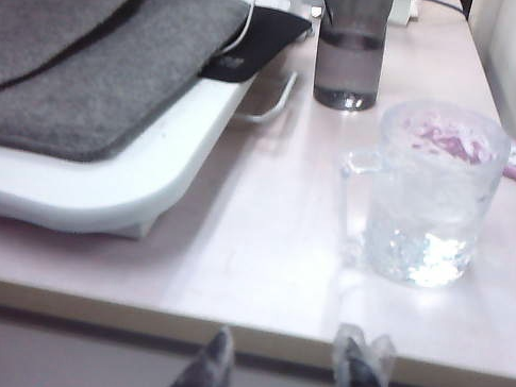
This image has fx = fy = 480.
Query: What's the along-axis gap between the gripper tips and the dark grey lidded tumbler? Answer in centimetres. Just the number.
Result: 41.0
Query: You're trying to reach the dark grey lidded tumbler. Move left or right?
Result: right
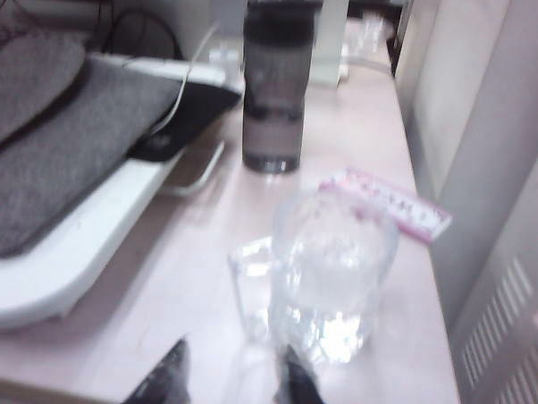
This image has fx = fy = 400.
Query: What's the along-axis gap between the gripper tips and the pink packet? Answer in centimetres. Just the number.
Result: 30.5
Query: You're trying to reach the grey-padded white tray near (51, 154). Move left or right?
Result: left
